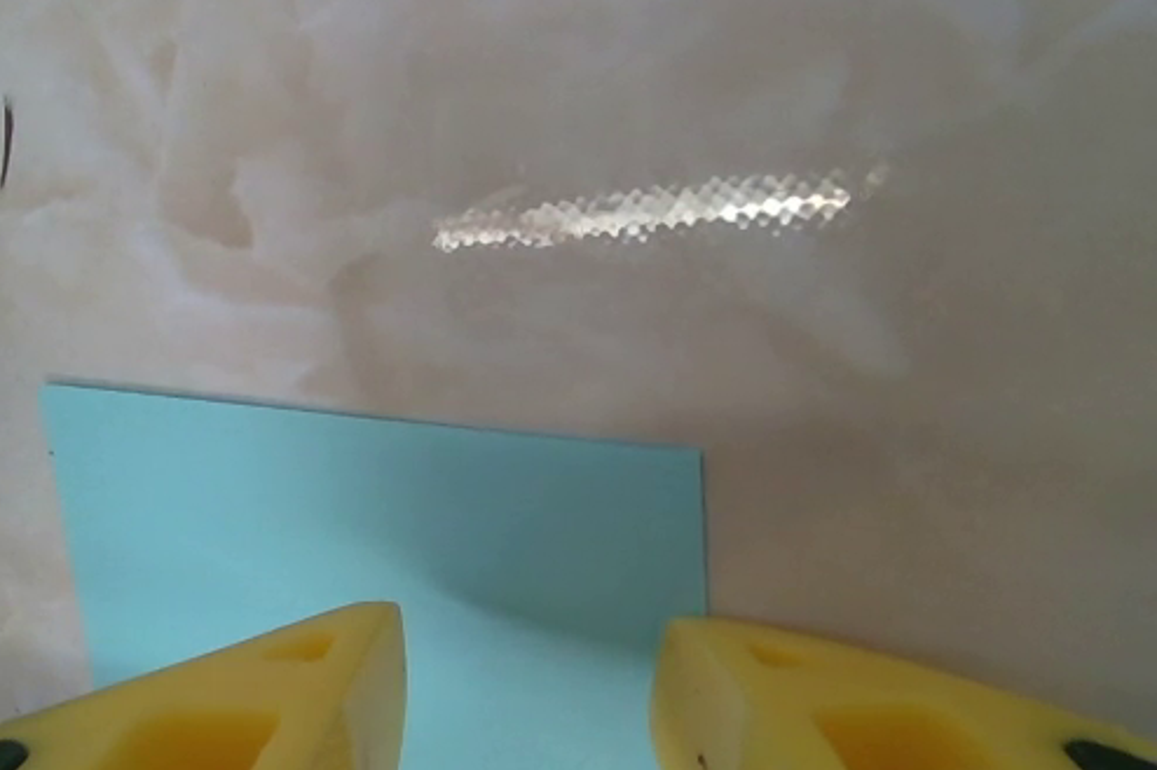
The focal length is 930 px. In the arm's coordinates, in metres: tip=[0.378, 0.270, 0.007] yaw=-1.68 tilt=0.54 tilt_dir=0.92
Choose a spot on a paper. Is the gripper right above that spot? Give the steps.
Paper: pixel (539, 558)
Spot straight below the gripper: (565, 629)
Offset right in the image ≈ -0.003 m
Offset up in the image ≈ 0.008 m
Image right, in the arm's axes = (cos(yaw), sin(yaw)) = (cos(-1.68), sin(-1.68)) = (-0.109, -0.994)
Image up, in the arm's axes = (-sin(yaw), cos(yaw)) = (0.994, -0.109)
Move = offset right × image right + offset up × image up = -0.003 × (-0.109, -0.994) + 0.008 × (0.994, -0.109) = (0.008, 0.002) m
New position = tip + move = (0.378, 0.270) + (0.008, 0.002) = (0.386, 0.272) m
Length of the move = √(0.008² + 0.002²) = 0.008 m
Lined up (within 0.02 m)? 0.008 < 0.02, so yes
